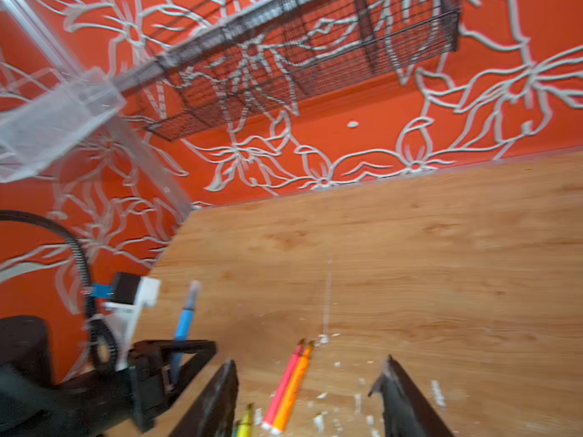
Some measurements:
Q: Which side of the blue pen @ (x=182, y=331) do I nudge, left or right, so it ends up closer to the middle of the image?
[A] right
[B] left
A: [B]
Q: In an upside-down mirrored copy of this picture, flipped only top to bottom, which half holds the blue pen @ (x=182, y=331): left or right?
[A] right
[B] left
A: [B]
